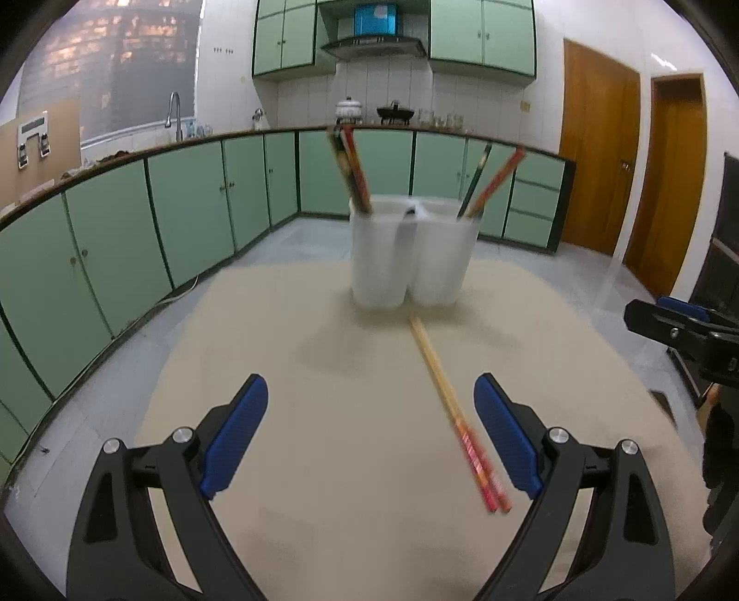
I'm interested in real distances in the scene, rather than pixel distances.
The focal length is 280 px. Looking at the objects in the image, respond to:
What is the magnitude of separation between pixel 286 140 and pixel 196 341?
2.05 m

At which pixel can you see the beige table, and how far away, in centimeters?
(324,462), 18.6 centimeters

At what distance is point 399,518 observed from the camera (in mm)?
150

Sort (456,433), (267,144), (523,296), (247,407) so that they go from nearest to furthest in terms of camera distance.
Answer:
(247,407) → (456,433) → (523,296) → (267,144)

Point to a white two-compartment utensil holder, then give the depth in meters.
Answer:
[410, 251], 0.307 meters

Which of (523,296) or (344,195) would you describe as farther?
(344,195)

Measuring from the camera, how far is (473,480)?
0.17 meters

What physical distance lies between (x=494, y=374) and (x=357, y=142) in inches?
80.09

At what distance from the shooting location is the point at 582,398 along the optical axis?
0.23 metres

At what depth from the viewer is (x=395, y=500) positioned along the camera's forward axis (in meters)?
0.16

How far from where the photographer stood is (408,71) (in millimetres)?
1839

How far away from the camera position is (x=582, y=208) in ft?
6.56

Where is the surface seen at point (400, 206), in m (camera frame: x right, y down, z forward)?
(0.035, -0.116, 0.326)

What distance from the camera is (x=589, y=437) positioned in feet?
0.61

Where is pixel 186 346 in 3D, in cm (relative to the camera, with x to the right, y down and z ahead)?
(-21.4, 5.0, 27.7)

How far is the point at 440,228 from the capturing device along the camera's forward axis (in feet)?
0.96

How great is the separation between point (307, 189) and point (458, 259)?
7.032 ft

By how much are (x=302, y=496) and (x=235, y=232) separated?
5.487 feet

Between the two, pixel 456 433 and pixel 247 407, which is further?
pixel 456 433
